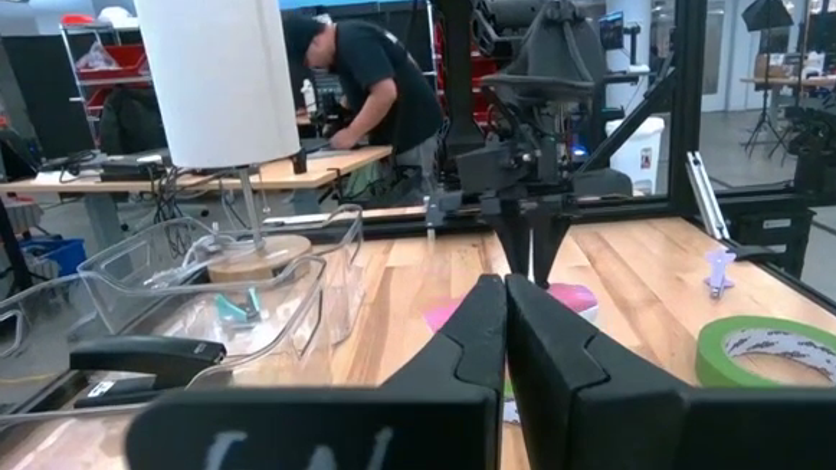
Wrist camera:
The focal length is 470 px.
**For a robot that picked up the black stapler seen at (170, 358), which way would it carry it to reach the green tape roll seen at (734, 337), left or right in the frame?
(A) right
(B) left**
A

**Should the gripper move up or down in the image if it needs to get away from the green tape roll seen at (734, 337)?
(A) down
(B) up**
B

